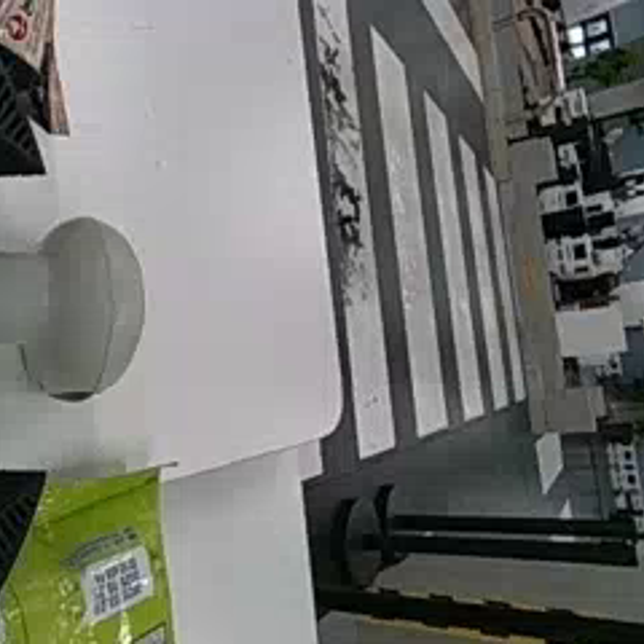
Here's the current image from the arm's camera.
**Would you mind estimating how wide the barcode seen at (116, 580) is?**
1.9cm

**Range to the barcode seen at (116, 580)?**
23.0cm

